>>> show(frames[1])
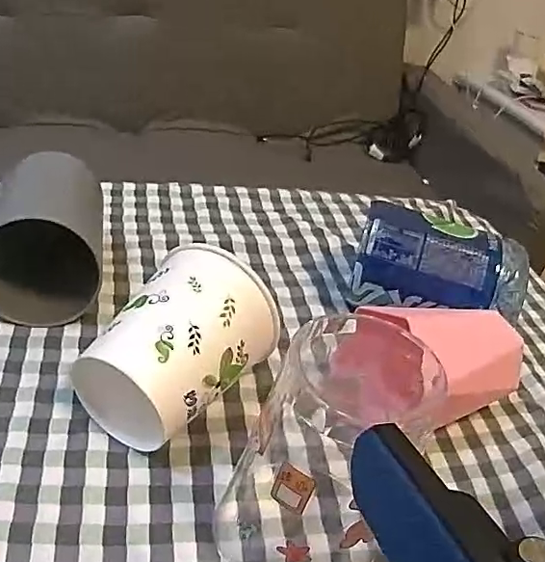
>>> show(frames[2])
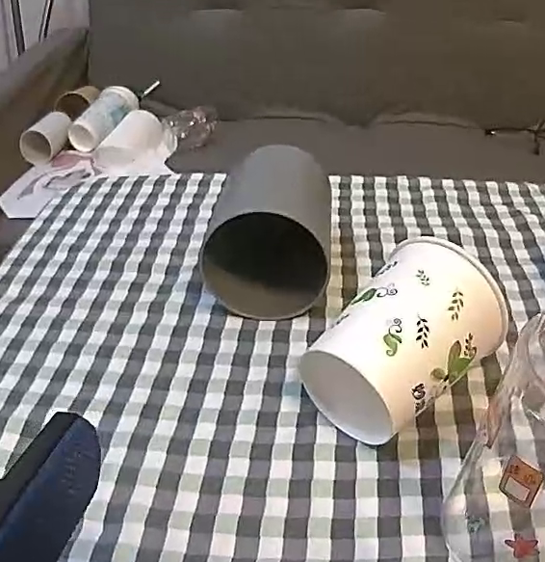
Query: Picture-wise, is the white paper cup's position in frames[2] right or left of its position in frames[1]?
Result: right
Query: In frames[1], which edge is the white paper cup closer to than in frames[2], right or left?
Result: left
